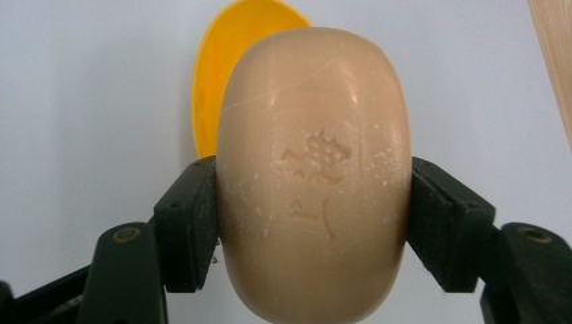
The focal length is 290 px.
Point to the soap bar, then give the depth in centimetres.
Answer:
(313,182), 8 centimetres
